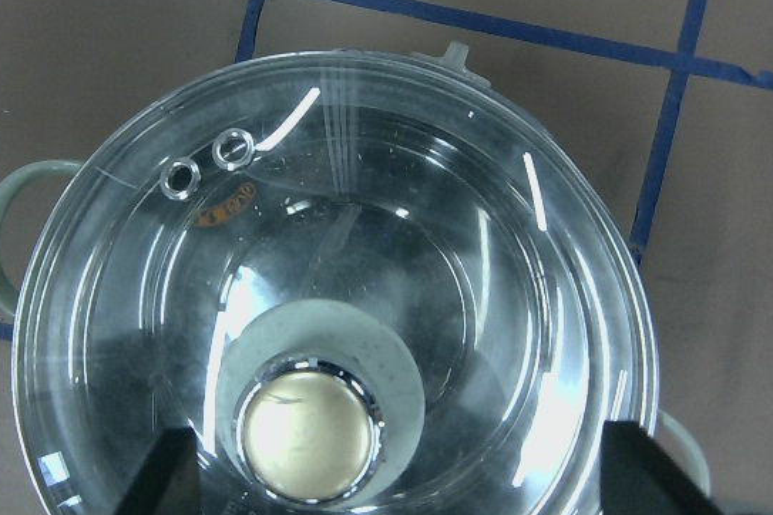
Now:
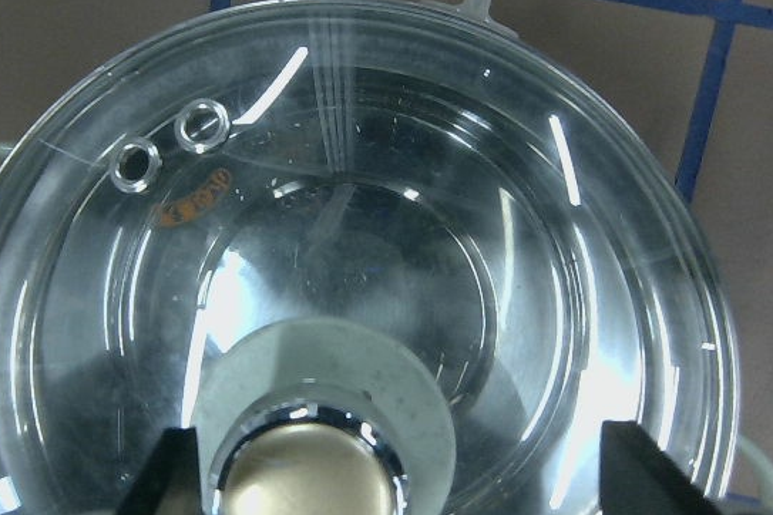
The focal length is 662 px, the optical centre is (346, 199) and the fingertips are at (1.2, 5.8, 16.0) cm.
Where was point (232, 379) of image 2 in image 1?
[251, 345]
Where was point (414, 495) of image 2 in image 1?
[390, 441]
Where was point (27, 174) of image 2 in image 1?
[92, 185]
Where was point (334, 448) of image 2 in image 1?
[328, 391]
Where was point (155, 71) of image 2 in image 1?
[197, 106]
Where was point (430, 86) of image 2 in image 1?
[416, 122]
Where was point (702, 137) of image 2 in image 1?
[660, 172]
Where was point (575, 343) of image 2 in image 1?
[542, 348]
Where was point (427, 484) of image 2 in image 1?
[401, 433]
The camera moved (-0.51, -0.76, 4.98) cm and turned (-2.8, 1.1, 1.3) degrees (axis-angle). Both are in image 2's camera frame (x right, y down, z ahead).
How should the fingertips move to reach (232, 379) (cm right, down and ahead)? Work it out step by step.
Match in image 1: (251, 345)
Lens distortion: small
Corrected for the turn = (251, 345) rotated by (2.8, -1.1, -1.3) degrees = (242, 314)
Shift in y = 314 − 379 = -65 px
Pixels from centre = 314 − 199 = 115 px
Depth = (focal length × move down − pixels from centre × move ahead) ÷ shift = (662 × (-0.76) − 115 × 4.98) ÷ (-65) = (-503.12 − 572.7) ÷ (-65) = -1075.82 ÷ (-65) = 16.6 cm
Right of the camera = (x − centre x) × depth ÷ focal length = (232 − 346) × 16.6 ÷ 662 = -2.9 cm
Down from the camera = (y − centre y) × depth ÷ focal length = (379 − 199) × 16.6 ÷ 662 = 4.5 cm
From the fingertips = (right, down, depth) − fingertips = (-2.9, 4.5, 16.6) − (1.2, 5.8, 16.0) = (-4.1, -1.3, 0.6) cm
Between the fingers? maybe
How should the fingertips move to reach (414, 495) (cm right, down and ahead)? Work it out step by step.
Match in image 1: (390, 441)
Lens distortion: small
Corrected for the turn = (390, 441) rotated by (2.8, -1.1, -1.3) degrees = (382, 404)
Shift in y = 404 − 495 = -91 px
Pixels from centre = 404 − 199 = 205 px
Depth = (focal length × move down − pixels from centre × move ahead) ÷ shift = (662 × (-0.76) − 205 × 4.98) ÷ (-91) = (-503.12 − 1020.9) ÷ (-91) = -1524.02 ÷ (-91) = 16.7 cm
Right of the camera = (x − centre x) × depth ÷ focal length = (414 − 346) × 16.7 ÷ 662 = 1.7 cm
Down from the camera = (y − centre y) × depth ÷ focal length = (495 − 199) × 16.7 ÷ 662 = 7.5 cm
From the fingertips = (right, down, depth) − fingertips = (1.7, 7.5, 16.7) − (1.2, 5.8, 16.0) = (0.5, 1.7, 0.7) cm
Between the fingers? no
